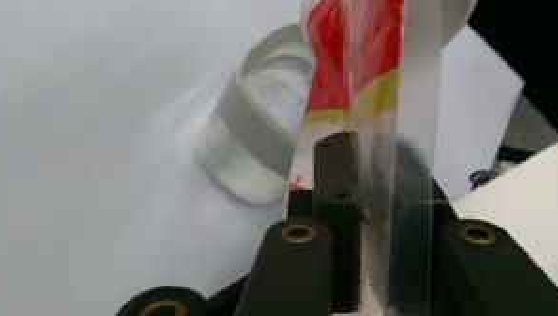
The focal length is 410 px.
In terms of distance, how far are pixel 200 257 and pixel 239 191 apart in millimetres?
50

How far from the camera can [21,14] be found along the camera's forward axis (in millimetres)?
288

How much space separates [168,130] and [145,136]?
0.02m

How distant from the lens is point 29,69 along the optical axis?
0.908ft

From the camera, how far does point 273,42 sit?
238 mm

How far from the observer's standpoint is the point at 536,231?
5.10 inches

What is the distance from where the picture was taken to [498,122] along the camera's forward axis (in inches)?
17.22

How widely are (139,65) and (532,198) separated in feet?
0.87

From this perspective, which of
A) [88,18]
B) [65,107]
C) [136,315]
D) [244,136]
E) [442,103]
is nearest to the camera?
[136,315]

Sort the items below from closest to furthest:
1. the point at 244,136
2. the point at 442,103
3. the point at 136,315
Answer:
the point at 136,315 → the point at 244,136 → the point at 442,103

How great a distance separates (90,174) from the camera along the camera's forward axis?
10.49 inches

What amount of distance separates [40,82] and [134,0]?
9.5cm

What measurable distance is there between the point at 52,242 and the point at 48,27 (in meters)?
0.14

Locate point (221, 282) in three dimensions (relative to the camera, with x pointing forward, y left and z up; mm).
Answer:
(271, 36, -81)

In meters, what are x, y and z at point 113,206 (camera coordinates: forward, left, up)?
(0.264, 0.101, -0.030)

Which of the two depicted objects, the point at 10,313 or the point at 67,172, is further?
the point at 67,172

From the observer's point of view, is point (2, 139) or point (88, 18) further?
point (88, 18)

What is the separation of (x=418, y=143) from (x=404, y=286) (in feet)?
0.09

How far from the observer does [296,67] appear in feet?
0.85

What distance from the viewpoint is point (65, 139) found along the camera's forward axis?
0.882 ft

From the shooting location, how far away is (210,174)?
295mm

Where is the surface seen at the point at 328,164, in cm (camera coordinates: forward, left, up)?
(9.8, -1.2, -0.2)
